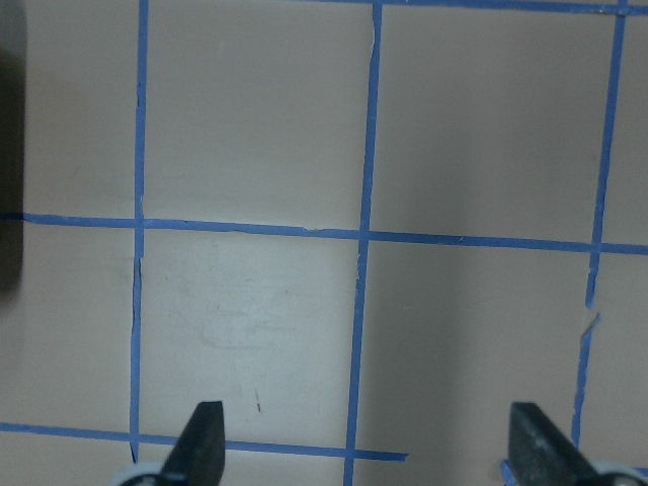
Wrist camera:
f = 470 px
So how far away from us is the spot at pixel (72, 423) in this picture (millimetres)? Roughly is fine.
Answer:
524 millimetres, roughly.
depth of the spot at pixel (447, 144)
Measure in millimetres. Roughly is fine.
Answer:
Its depth is about 486 millimetres.
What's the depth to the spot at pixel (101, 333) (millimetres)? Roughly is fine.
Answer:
I'd estimate 515 millimetres.
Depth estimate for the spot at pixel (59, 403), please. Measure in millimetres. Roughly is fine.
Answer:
The depth is 523 millimetres.
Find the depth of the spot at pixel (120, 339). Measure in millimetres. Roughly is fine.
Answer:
Somewhere near 514 millimetres.
